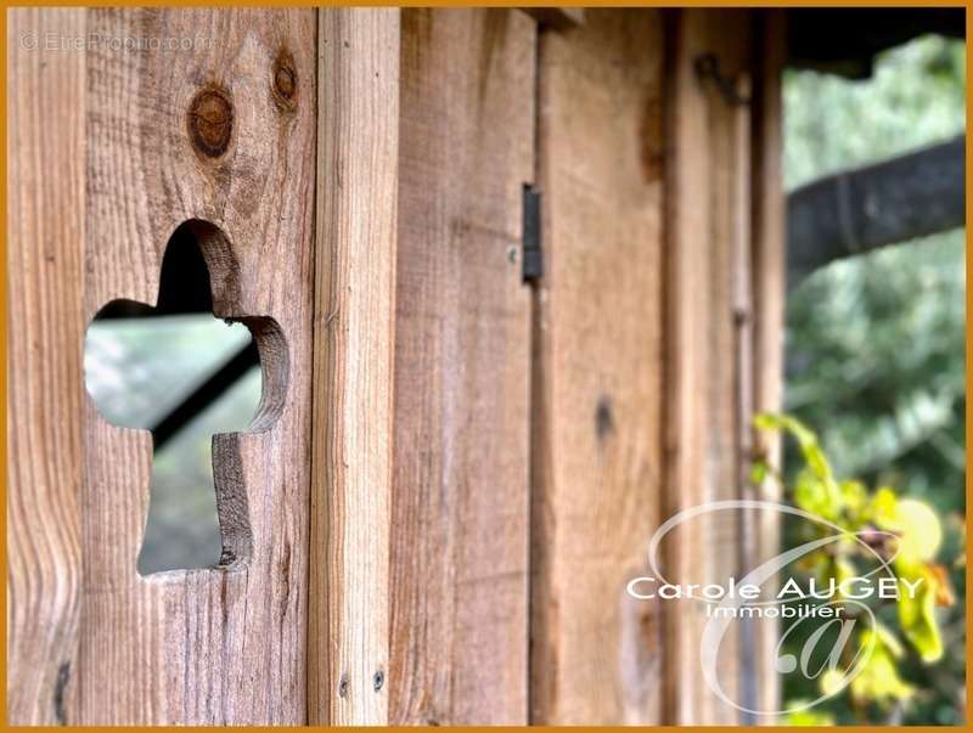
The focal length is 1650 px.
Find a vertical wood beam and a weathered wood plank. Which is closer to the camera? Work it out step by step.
Vertical wood beam: at (45, 364), depth ~ 83.2 cm
Weathered wood plank: at (462, 368), depth ~ 111.3 cm
Comparison: 83.2 < 111.3
Answer: vertical wood beam
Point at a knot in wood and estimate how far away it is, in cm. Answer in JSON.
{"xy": [211, 122], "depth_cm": 92.4}
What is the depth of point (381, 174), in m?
1.000
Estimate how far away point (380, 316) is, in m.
0.992
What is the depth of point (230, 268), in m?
0.935
